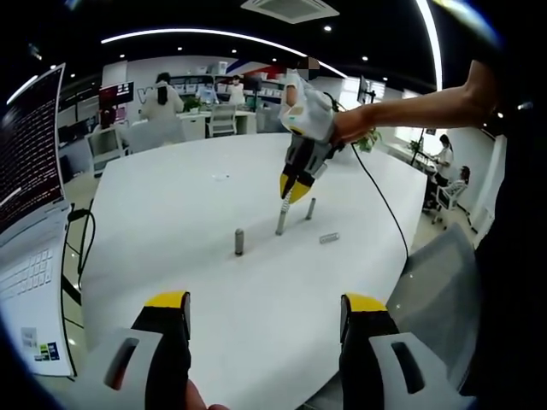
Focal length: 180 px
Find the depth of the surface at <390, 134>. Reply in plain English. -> The distance between the lens and the surface at <390, 134> is 419.9 cm.
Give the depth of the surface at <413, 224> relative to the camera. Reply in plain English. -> Relative to the camera, the surface at <413, 224> sits at a depth of 49.2 cm.
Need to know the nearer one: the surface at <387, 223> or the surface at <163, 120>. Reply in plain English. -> Checking the surface at <387, 223> against the surface at <163, 120>, the one with less depth is the surface at <387, 223>.
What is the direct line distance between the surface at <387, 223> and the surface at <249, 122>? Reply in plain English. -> The straight-line distance between the surface at <387, 223> and the surface at <249, 122> is 313.0 cm.
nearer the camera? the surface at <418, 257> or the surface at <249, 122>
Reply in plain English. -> For the surface at <418, 257> versus the surface at <249, 122>, closer to the camera is the surface at <418, 257>.
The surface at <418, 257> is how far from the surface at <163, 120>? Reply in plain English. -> The straight-line distance between the surface at <163, 120> and the surface at <418, 257> is 157.9 cm.
